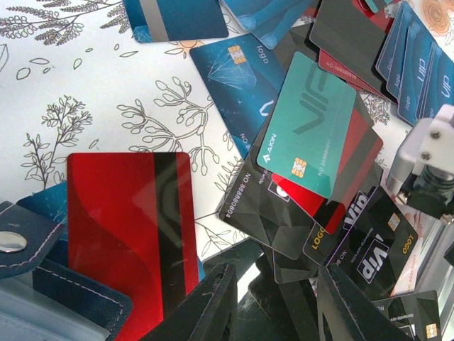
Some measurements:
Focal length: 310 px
If only the left half of the picture were kept, would the teal VIP card at (307, 136) be cropped out?
yes

Should someone behind the camera, looking the same way, grab the teal VIP card at (307, 136) with their right or left hand to avoid reaching across their body?
right

If the image centre were the origin and the x-axis pointed left, would the navy card holder at (14, 285)'s x value be negative or positive?
positive

